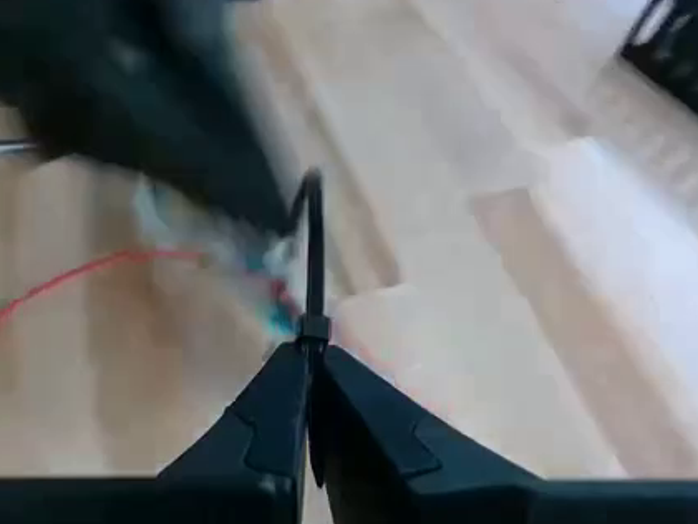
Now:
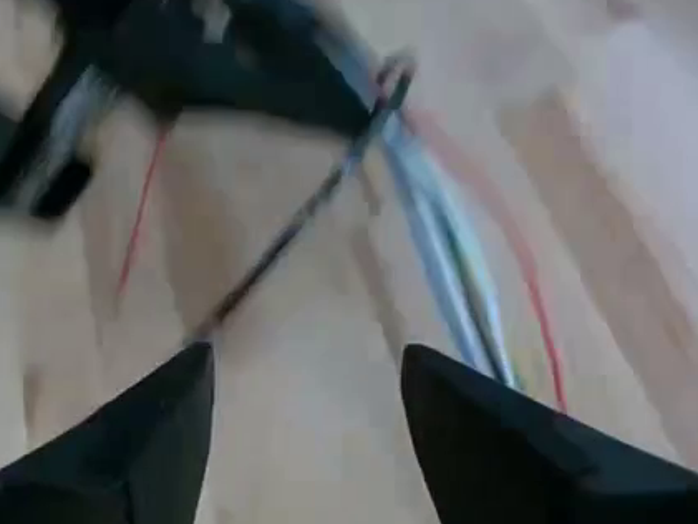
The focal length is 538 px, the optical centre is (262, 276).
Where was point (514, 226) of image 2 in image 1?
[495, 318]
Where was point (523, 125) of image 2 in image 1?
[495, 217]
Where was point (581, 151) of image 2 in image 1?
[554, 250]
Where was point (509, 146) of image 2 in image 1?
[484, 236]
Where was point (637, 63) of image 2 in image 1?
[595, 175]
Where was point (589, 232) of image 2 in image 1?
[570, 333]
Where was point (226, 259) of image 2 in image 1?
[164, 323]
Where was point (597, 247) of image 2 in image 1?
[580, 349]
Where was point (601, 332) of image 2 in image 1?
[594, 443]
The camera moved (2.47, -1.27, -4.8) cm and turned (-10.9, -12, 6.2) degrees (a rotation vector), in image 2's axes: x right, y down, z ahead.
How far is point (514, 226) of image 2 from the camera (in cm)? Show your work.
Same point in image 1: (495, 318)
Lens distortion: small
With the camera's turn undone = (495, 318) rotated by (10.9, 12, -6.2) degrees = (645, 178)
Disparity in x = 645 - 514 = 131 px
Pixels from centre = 645 - 262 = 383 px
Depth = (focal length * move right - pixels from centre * move ahead) / disparity = (538 * 2.47 - 383 * (-4.8)) / 131 = (1328.86 - (-1838.4)) / 131 = 3167.26 / 131 = 24.2 cm
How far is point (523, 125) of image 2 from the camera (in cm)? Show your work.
Same point in image 1: (495, 217)
Lens distortion: small
With the camera's turn undone = (495, 217) rotated by (10.9, 12, -6.2) degrees = (645, 58)
Disparity in x = 645 - 523 = 122 px
Pixels from centre = 645 - 262 = 383 px
Depth = (focal length * move right - pixels from centre * move ahead) / disparity = (538 * 2.47 - 383 * (-4.8)) / 122 = (1328.86 - (-1838.4)) / 122 = 3167.26 / 122 = 26.0 cm
